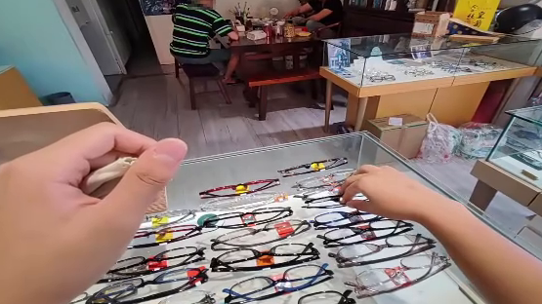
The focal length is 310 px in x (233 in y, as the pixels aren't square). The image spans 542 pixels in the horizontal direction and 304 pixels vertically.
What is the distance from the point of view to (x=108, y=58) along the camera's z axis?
124.29 inches

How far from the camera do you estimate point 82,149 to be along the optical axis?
0.536 feet

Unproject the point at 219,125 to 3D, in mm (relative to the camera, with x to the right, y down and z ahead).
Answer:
(-399, -269, 2420)

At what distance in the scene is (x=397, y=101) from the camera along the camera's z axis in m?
1.806

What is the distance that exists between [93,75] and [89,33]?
24.70 inches

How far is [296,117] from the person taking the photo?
248.3cm

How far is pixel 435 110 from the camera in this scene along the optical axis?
194.3 centimetres

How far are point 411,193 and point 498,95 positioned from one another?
224.1 centimetres

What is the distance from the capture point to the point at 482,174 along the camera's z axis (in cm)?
96.0

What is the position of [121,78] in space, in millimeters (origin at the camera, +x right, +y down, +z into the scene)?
(-1741, -1140, 3688)

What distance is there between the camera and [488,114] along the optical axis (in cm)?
207.4

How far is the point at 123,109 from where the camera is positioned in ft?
9.099

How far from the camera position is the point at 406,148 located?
6.217ft

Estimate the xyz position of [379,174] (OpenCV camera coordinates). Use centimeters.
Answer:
(14.8, 4.1, 42.0)
